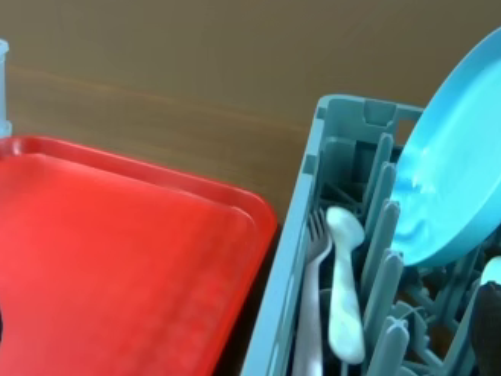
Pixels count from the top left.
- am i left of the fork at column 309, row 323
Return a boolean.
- true
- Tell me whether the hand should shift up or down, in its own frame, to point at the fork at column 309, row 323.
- down
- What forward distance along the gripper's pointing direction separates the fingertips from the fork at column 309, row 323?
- 145mm
